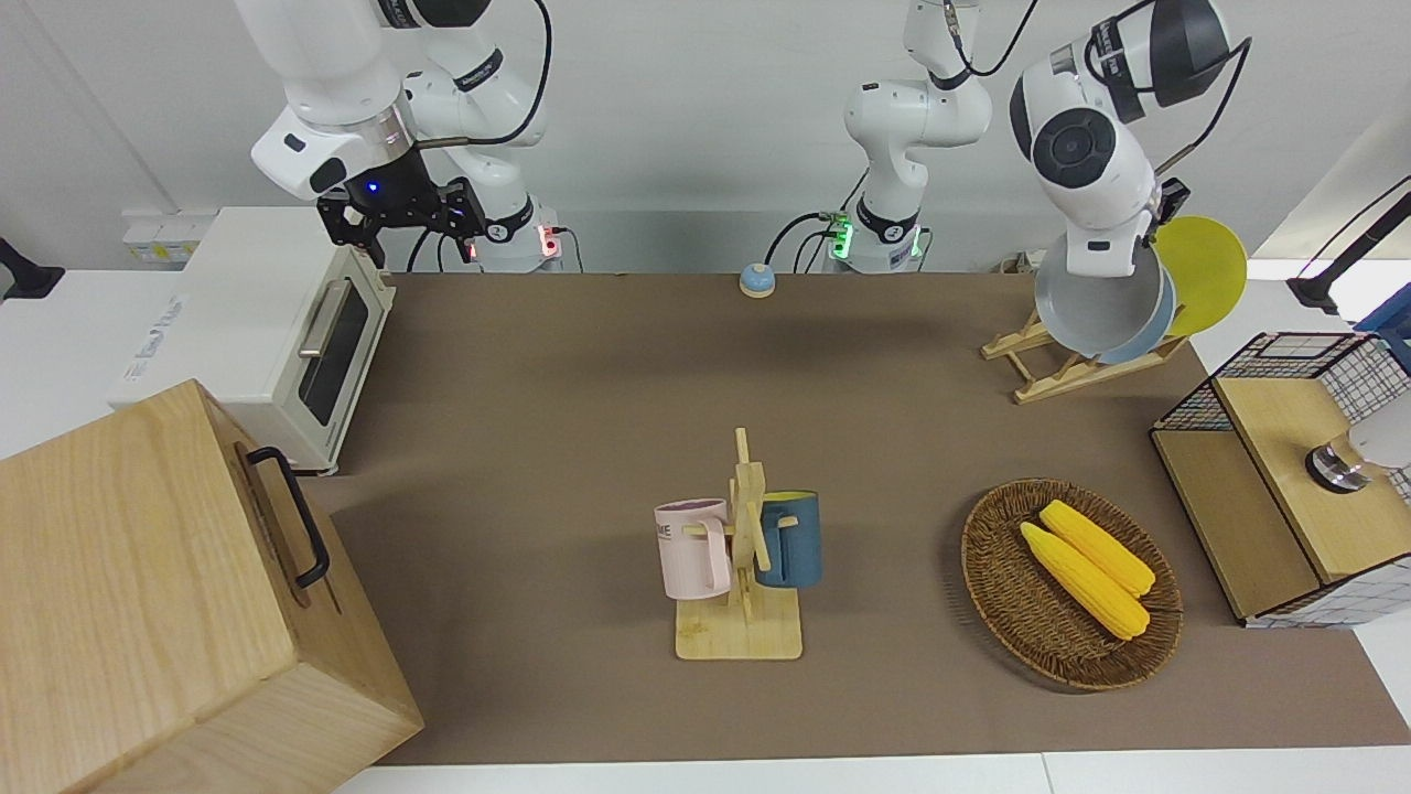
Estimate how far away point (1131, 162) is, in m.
0.627
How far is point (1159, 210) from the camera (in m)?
0.759
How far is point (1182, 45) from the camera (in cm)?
59.9
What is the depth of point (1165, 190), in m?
0.792
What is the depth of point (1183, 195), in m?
0.792
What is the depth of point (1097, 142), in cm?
61.1
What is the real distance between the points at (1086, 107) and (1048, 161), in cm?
5.3
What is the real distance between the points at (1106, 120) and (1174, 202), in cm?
27.4
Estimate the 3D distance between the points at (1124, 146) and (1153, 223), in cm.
19.9
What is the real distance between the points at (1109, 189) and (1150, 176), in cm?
8.8
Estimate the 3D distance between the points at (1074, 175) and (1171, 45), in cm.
13.4
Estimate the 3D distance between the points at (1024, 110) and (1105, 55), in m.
0.079
